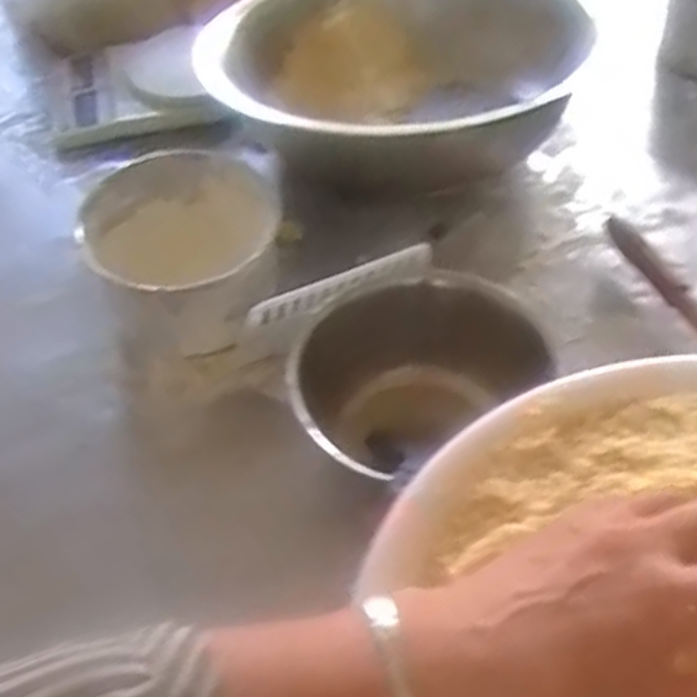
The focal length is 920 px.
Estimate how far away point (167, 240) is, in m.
0.70
